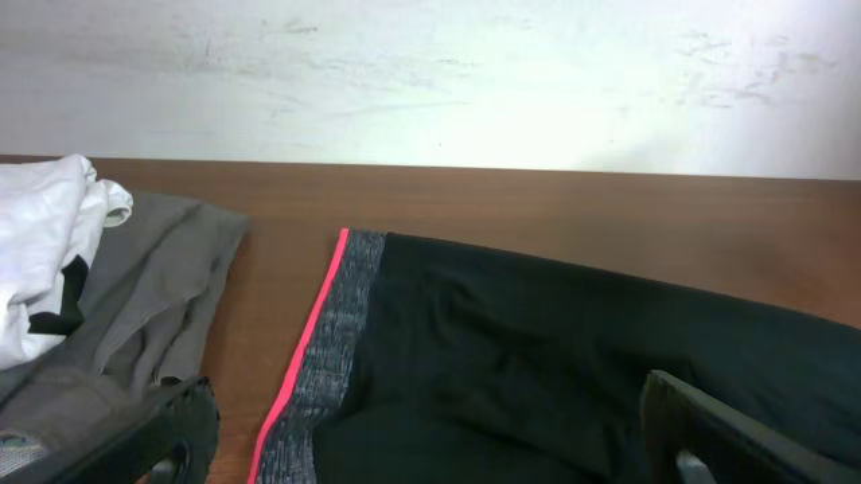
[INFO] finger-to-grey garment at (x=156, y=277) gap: 11 inches
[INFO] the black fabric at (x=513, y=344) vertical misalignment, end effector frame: 6 inches down
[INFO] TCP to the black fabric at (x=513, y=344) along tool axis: 8 inches
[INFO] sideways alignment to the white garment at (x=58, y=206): 10 inches left
